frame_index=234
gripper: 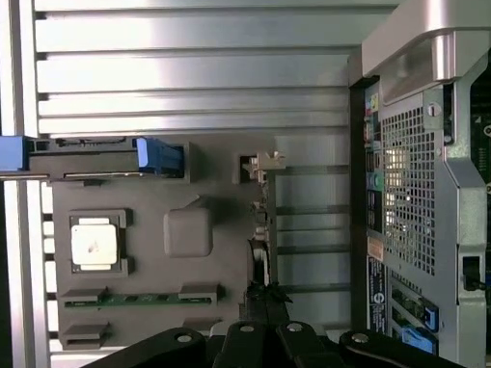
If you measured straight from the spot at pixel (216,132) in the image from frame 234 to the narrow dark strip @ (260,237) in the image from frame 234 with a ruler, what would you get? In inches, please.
The spot at pixel (216,132) in the image from frame 234 and the narrow dark strip @ (260,237) in the image from frame 234 are 4.9 inches apart.
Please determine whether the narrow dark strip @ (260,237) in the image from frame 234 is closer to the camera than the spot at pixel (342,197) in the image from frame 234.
yes
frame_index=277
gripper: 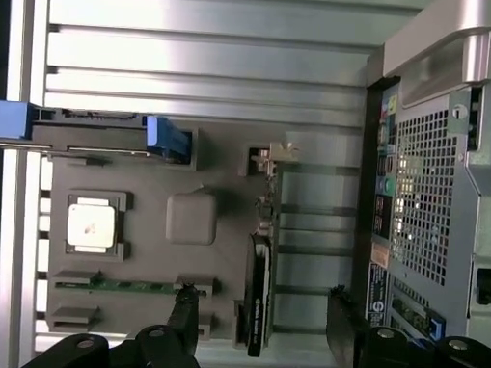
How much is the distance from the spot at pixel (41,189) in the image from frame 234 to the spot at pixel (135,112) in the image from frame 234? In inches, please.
Between the spot at pixel (41,189) in the image from frame 234 and the spot at pixel (135,112) in the image from frame 234, the distance is 4.7 inches.
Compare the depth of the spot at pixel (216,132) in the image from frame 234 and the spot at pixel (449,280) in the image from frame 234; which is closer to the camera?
Of the spot at pixel (216,132) in the image from frame 234 and the spot at pixel (449,280) in the image from frame 234, nearest the camera position is the spot at pixel (449,280) in the image from frame 234.
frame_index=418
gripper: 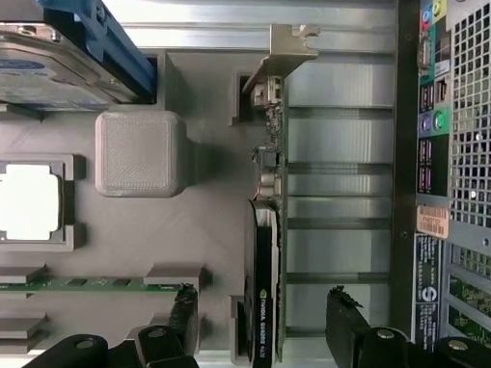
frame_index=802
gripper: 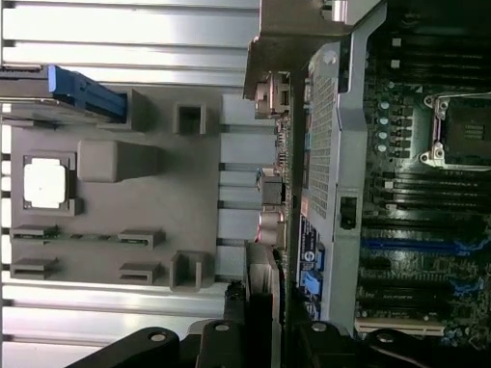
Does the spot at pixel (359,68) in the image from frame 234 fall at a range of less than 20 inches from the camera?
yes
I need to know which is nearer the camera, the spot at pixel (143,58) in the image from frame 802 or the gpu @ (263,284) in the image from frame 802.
Looking at the spot at pixel (143,58) in the image from frame 802 and the gpu @ (263,284) in the image from frame 802, the camera sits closer to the gpu @ (263,284) in the image from frame 802.
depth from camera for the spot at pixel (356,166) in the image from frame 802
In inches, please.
From where the picture was taken, the spot at pixel (356,166) in the image from frame 802 is about 8.9 inches away.
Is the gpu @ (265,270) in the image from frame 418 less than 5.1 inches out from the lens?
no
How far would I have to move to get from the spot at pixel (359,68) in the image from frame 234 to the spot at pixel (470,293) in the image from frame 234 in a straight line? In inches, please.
The real-world distance between the spot at pixel (359,68) in the image from frame 234 and the spot at pixel (470,293) in the image from frame 234 is approximately 8.0 inches.
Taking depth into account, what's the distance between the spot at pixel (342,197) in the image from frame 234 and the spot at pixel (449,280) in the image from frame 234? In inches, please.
The actual distance between the spot at pixel (342,197) in the image from frame 234 and the spot at pixel (449,280) in the image from frame 234 is close to 6.5 inches.
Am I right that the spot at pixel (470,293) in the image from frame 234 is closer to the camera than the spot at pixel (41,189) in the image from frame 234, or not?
yes
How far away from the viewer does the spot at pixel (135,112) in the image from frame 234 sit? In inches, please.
Measured from the camera, the spot at pixel (135,112) in the image from frame 234 is 14.8 inches away.
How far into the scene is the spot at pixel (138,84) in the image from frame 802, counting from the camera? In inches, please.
The spot at pixel (138,84) in the image from frame 802 has a depth from the camera of 15.6 inches.
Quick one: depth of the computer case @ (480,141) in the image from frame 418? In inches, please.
The camera's distance to the computer case @ (480,141) in the image from frame 418 comes out to 7.5 inches.
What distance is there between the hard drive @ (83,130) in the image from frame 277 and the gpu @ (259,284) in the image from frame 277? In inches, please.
The straight-line distance between the hard drive @ (83,130) in the image from frame 277 and the gpu @ (259,284) in the image from frame 277 is 6.6 inches.
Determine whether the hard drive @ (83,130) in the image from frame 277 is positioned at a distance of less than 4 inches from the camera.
no
